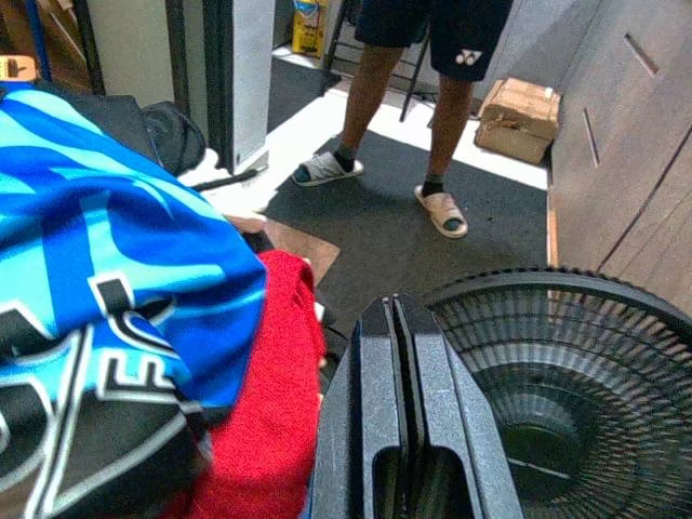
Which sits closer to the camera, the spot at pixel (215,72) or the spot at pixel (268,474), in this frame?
The spot at pixel (268,474).
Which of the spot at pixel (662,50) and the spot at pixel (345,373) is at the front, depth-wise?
The spot at pixel (345,373).
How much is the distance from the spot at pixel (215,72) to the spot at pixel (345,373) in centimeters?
109.3 cm.
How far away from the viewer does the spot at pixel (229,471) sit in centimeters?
21.0 cm.
